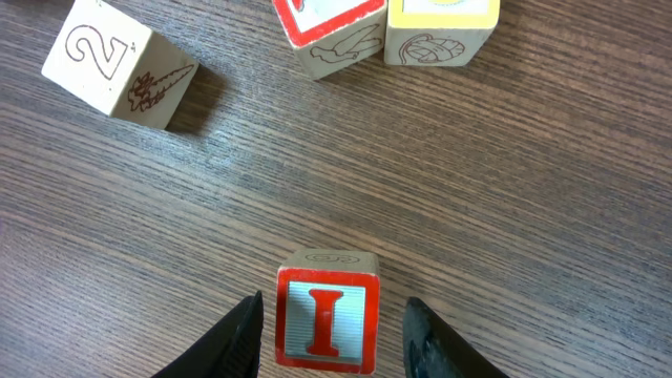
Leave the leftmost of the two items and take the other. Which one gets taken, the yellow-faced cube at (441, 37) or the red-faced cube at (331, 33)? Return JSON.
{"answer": "the yellow-faced cube"}
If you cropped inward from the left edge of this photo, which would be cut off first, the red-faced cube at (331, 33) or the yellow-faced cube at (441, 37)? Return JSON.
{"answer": "the red-faced cube"}
